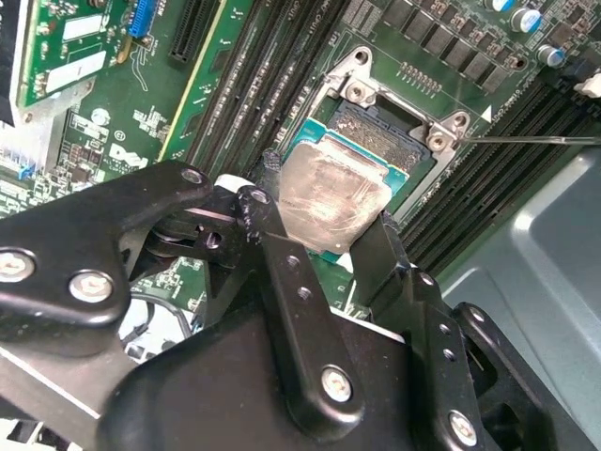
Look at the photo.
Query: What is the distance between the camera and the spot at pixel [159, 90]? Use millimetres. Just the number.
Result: 169
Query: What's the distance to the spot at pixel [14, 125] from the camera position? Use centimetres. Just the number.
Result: 11.1
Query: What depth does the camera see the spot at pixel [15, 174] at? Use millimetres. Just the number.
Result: 195
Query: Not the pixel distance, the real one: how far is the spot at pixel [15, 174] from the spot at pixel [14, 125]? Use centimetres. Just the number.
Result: 10.6
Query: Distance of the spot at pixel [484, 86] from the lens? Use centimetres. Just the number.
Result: 16.2
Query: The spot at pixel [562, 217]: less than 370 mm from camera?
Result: yes
